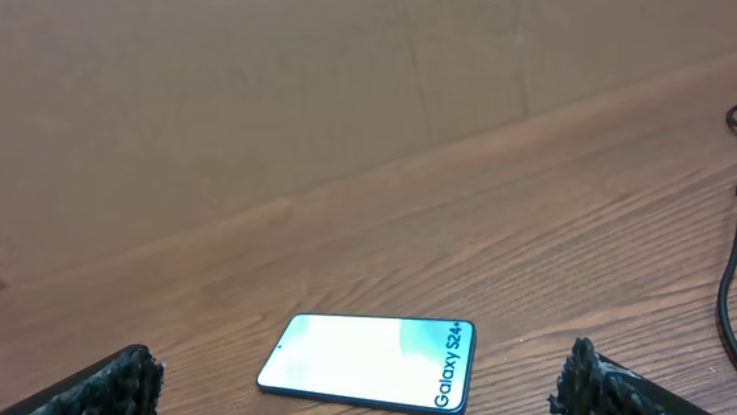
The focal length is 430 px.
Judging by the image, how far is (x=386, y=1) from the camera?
549 mm

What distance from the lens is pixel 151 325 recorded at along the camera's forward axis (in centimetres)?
44.0

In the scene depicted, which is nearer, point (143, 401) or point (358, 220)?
point (143, 401)

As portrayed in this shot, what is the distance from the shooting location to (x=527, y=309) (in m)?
0.320

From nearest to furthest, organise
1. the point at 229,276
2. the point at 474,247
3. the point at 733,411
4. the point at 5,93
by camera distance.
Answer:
the point at 733,411 → the point at 474,247 → the point at 229,276 → the point at 5,93

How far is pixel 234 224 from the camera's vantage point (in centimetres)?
59.5

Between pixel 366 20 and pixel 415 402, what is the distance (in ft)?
1.518

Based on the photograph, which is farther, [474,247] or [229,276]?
[229,276]

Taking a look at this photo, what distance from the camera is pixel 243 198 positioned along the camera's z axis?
2.054ft

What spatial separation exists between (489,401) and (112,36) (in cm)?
56.6

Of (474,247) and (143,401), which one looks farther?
(474,247)

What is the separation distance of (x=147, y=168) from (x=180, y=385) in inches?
13.51

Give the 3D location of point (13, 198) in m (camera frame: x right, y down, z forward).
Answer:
(-0.486, -0.012, 0.578)

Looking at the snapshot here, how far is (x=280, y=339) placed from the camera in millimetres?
352

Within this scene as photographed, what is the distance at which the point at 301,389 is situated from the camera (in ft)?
0.990

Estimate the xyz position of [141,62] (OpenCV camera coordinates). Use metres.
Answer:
(-0.283, -0.180, 0.534)

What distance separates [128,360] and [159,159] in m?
0.562

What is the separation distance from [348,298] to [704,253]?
0.933 ft

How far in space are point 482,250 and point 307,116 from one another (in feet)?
1.045

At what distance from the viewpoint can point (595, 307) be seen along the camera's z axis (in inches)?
12.02

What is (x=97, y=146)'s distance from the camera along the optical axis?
566 millimetres

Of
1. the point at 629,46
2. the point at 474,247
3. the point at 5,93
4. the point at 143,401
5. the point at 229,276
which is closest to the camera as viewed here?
the point at 143,401

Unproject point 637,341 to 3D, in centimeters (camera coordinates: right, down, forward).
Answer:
(17.3, 8.6, 27.2)
